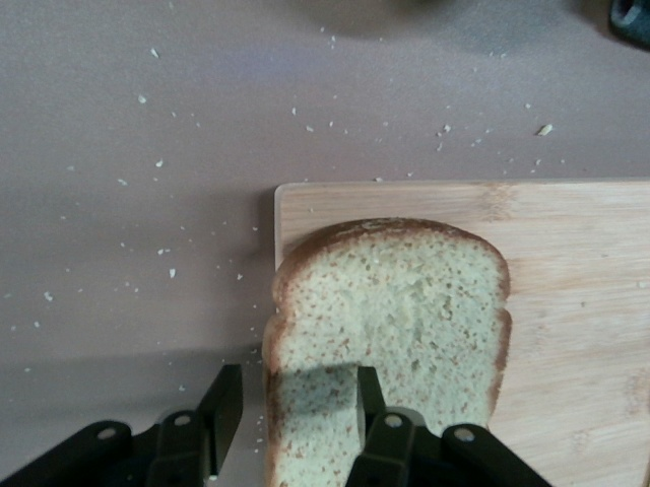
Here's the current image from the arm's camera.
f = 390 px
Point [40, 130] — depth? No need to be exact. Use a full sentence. From the viewpoint of this photo, point [40, 130] is 5 inches away.
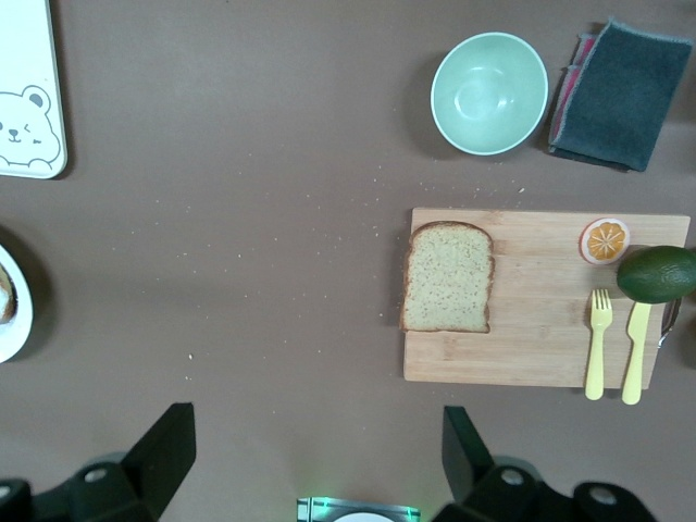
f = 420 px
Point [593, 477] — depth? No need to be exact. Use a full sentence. From the viewpoint of this photo, point [593, 477] is 24 inches away.
